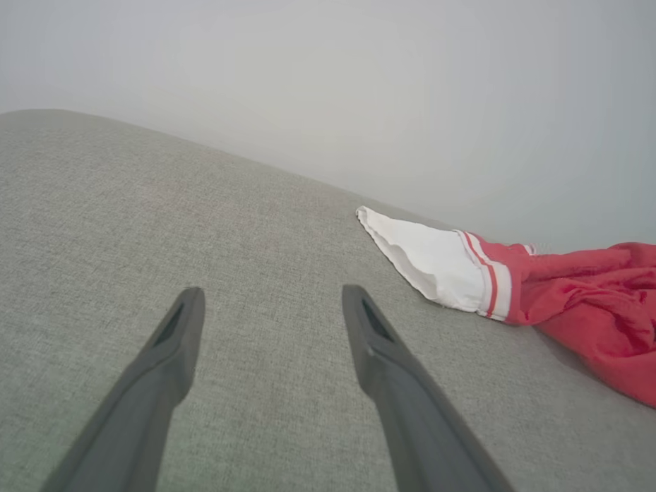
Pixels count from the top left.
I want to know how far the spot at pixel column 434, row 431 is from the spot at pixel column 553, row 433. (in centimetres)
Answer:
20.5 cm
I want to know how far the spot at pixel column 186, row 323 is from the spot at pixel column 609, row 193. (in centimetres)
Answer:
69.2 cm
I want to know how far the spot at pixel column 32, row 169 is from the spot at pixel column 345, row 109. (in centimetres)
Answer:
37.2 cm
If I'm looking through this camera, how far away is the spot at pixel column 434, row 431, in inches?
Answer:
2.6 in
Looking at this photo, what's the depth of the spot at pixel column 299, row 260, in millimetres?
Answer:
261 mm
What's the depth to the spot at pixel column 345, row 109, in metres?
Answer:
0.480 m
